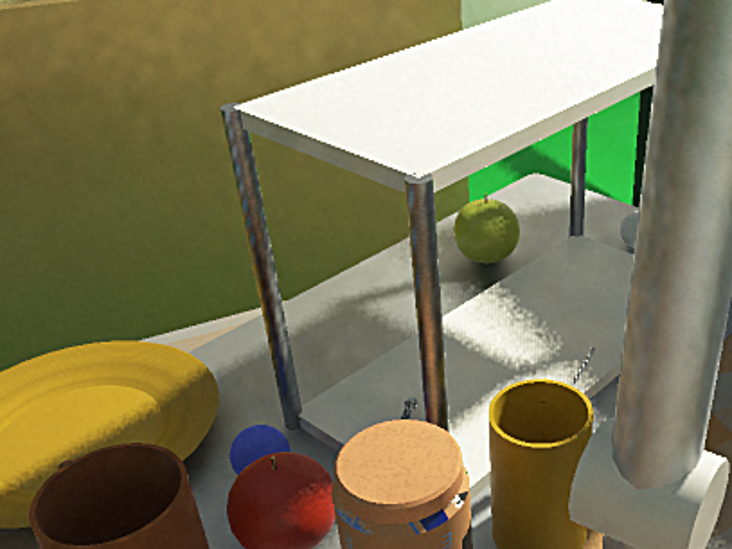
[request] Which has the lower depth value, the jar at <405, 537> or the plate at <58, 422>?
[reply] The jar
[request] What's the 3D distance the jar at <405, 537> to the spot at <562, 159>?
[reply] 2.337 m
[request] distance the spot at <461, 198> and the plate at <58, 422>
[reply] 0.732 m
